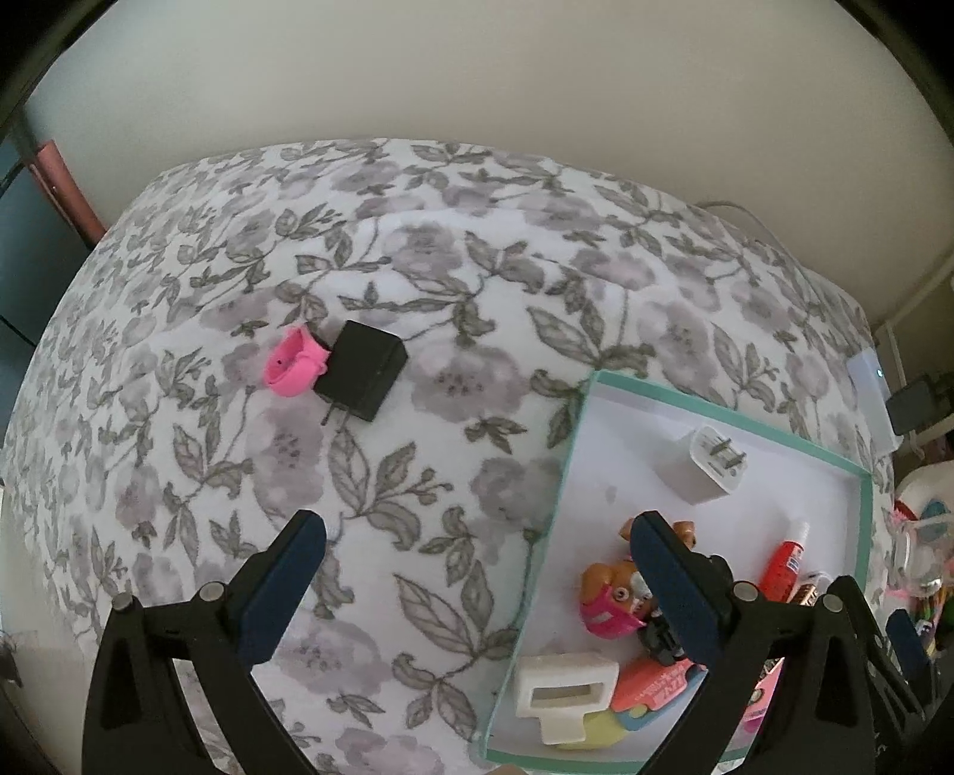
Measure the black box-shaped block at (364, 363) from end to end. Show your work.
Real size ≈ 5.2 cm
Edges: (342, 407), (381, 330)
Size in pixels = sqrt((381 - 342)^2 + (407 - 330)^2) = 86 px
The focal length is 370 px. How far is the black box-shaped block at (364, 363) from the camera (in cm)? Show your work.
Distance from the camera = focal length * real size / size in pixels = 370 * 5.2 / 86 = 22.4 cm
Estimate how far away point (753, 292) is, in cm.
26.7
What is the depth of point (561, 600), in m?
0.183
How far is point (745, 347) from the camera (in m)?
0.243
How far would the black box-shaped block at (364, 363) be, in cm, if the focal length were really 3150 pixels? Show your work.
Distance from the camera = focal length * real size / size in pixels = 3150 * 5.2 / 86 = 190.5 cm
